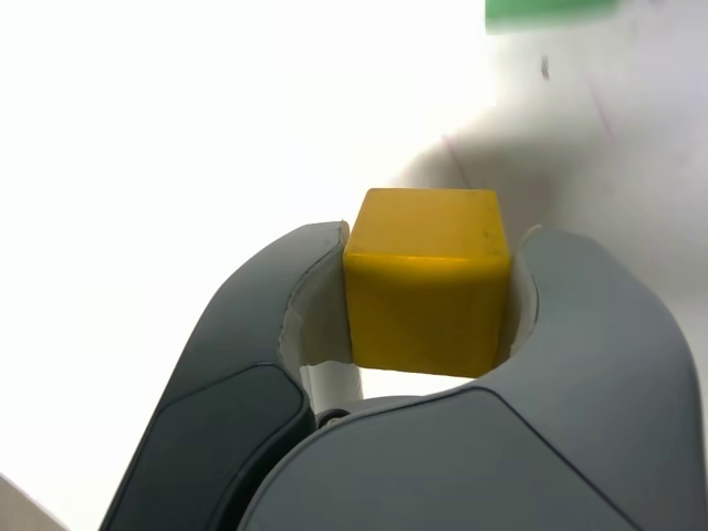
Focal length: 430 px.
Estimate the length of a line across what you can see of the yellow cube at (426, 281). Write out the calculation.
Physical size ≈ 5.2 cm
Edge pixels: (425, 372), (428, 189)
Size in the image = sqrt((428 - 425)^2 + (372 - 189)^2) = 183 px
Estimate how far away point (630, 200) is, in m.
0.195
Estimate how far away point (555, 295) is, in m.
0.079
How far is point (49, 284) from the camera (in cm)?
31.5
